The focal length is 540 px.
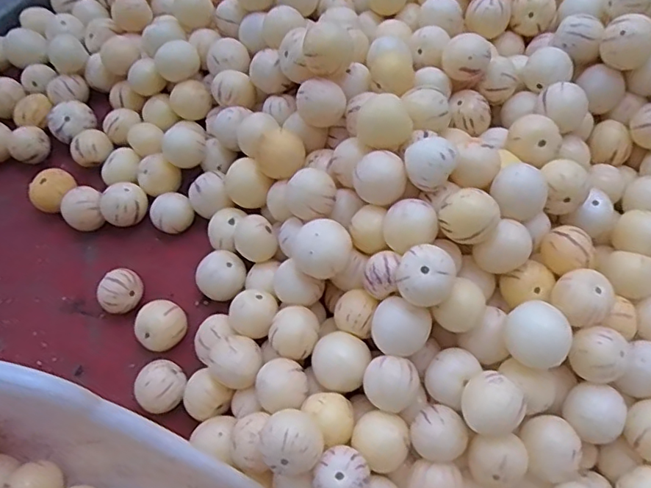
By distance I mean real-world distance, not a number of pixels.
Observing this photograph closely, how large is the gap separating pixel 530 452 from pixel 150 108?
570 mm

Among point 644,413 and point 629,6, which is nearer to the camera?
point 644,413

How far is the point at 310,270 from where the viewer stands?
48.2 centimetres

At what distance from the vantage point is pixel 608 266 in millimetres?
494

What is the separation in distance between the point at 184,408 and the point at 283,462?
154 mm

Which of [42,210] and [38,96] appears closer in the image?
[42,210]

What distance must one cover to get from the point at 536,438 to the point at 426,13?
1.503 feet

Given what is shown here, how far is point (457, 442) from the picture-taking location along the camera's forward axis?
1.436 feet

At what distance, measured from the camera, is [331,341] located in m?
0.489

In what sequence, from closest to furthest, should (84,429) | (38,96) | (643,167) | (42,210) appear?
1. (84,429)
2. (643,167)
3. (42,210)
4. (38,96)

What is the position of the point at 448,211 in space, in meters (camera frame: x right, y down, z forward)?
(0.105, -0.028, 0.456)

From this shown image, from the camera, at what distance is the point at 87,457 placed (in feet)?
1.613

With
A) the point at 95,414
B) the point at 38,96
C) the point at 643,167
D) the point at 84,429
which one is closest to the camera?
the point at 95,414

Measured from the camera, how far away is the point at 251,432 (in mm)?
446

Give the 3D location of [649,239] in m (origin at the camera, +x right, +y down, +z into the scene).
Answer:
(0.309, -0.004, 0.511)

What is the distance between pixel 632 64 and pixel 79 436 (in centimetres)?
65.2

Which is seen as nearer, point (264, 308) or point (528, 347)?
point (528, 347)

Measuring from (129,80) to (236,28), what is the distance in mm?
148

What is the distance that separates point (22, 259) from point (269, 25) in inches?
15.96

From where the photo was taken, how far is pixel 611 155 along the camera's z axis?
0.572 meters

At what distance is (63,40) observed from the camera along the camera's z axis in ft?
2.292

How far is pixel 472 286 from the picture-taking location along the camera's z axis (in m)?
0.463

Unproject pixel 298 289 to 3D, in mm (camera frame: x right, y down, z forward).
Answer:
(-26, 43, 513)
